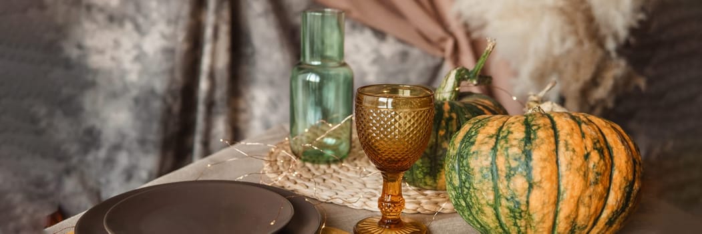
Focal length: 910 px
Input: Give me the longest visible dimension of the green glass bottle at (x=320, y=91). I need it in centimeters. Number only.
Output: 20.8
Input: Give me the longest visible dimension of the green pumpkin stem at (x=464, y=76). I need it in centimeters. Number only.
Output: 10.2
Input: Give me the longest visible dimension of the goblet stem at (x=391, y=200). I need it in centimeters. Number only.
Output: 6.0
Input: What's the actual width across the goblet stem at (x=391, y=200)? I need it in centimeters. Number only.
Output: 2.8
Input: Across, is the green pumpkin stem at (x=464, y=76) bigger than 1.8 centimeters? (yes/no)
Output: yes
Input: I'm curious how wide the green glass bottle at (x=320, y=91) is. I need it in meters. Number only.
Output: 0.084
